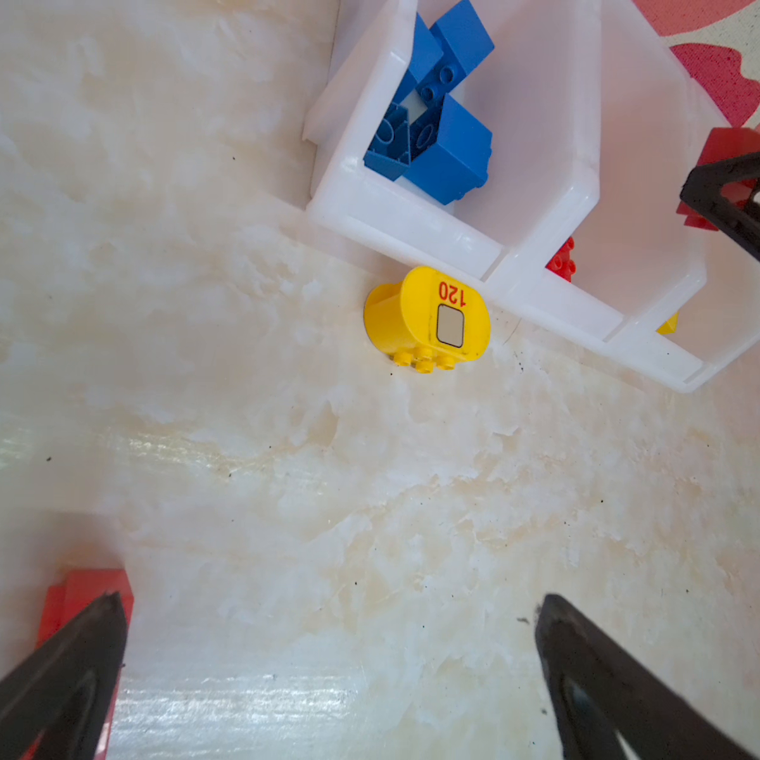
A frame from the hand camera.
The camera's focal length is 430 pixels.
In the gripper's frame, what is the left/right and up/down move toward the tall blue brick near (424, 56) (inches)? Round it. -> 2in to the right / 5in up
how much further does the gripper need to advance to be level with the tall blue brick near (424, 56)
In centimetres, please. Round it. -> around 21cm
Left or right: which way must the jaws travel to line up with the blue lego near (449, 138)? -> right
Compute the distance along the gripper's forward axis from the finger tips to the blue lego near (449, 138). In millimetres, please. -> around 196mm
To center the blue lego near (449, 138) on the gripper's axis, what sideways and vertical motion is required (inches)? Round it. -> 3in to the right / 4in up
